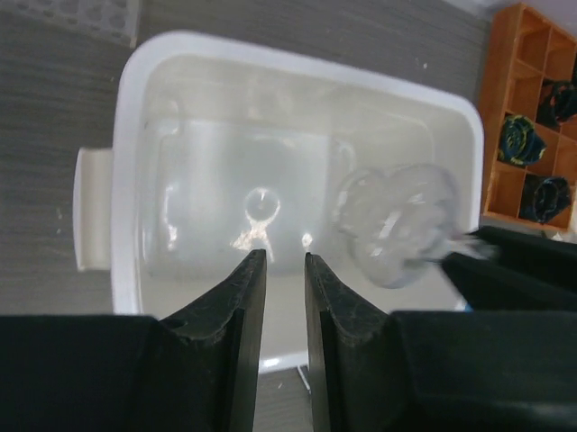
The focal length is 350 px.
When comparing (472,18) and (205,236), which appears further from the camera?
(472,18)

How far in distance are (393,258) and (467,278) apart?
4.4 cm

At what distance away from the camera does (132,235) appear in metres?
0.21

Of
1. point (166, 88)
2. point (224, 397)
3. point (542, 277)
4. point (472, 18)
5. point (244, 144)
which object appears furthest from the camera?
point (472, 18)

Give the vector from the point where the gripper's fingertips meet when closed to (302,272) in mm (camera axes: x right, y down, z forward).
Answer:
(21, 57, 328)

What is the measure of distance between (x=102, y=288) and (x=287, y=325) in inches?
8.09

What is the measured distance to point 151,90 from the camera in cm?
22.4

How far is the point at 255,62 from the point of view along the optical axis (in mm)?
249

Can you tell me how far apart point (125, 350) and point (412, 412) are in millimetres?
28

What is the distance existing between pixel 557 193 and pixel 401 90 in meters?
0.48

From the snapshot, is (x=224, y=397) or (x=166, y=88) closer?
(x=224, y=397)

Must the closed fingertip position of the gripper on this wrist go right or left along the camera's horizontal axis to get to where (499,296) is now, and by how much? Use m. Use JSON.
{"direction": "right", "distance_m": 0.093}

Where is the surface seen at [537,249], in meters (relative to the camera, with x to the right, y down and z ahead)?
(0.116, 0.015, 0.162)

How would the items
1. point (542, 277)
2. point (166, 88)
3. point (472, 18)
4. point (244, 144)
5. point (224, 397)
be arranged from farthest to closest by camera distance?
point (472, 18)
point (244, 144)
point (166, 88)
point (542, 277)
point (224, 397)

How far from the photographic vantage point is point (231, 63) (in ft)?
0.81

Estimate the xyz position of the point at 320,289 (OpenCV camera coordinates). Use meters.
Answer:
(0.009, 0.020, 0.100)

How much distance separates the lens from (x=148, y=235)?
0.39 meters

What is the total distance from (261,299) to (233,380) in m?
0.06

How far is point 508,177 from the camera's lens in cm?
62.5

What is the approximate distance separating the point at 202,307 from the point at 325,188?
0.41 m

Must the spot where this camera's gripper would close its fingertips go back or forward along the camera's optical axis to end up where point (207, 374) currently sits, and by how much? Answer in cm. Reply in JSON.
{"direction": "back", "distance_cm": 9.5}

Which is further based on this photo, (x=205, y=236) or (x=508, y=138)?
(x=508, y=138)

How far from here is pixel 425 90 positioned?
32.4 centimetres

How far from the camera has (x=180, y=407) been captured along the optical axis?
0.05 metres

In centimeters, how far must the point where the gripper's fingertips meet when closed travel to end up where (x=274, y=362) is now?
14.9

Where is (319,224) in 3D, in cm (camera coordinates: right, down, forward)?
(4.2, 1.0, 48.2)

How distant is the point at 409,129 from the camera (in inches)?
15.88
